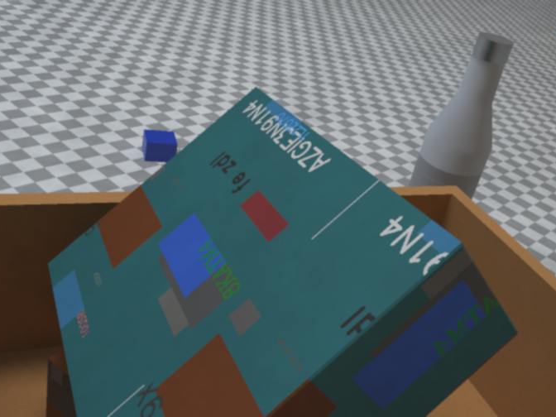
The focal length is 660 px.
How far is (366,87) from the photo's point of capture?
1.094m

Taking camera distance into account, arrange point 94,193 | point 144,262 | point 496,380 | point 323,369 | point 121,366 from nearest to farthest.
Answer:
point 323,369
point 121,366
point 144,262
point 94,193
point 496,380

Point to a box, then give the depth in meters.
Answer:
(270, 287), 0.265 meters

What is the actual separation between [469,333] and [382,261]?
0.043 m

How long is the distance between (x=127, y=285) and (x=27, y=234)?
119 millimetres

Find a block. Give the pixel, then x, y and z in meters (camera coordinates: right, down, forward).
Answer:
(159, 146), at (-0.127, -0.067, 0.721)

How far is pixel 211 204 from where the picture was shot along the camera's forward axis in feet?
1.090

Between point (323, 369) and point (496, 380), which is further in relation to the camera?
point (496, 380)

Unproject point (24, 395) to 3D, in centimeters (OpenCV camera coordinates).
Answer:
(-16.0, 11.8, 42.8)

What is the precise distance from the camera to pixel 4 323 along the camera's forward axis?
1.451ft

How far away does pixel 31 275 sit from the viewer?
43.0 centimetres

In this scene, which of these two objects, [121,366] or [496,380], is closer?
[121,366]

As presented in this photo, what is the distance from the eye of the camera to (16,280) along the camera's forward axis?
428 mm

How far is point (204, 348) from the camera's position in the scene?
263 mm

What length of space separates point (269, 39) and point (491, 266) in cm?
82.1

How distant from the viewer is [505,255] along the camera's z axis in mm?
479

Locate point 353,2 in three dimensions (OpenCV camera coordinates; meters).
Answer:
(0.187, -0.511, 1.635)

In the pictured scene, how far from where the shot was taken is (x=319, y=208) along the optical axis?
28.1 cm

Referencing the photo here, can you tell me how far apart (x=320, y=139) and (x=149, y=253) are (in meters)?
0.103
